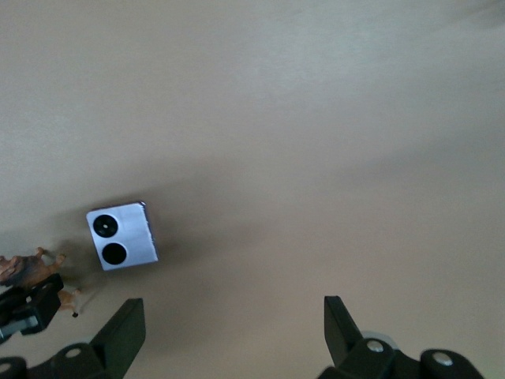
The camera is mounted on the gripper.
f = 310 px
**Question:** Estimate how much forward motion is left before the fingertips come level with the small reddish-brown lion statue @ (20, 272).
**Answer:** I'd say 19 cm.

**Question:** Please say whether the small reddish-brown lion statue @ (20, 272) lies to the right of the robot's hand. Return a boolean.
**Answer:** false

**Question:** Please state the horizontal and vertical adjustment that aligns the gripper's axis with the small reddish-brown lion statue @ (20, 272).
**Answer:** Go 26 cm left and 6 cm down.

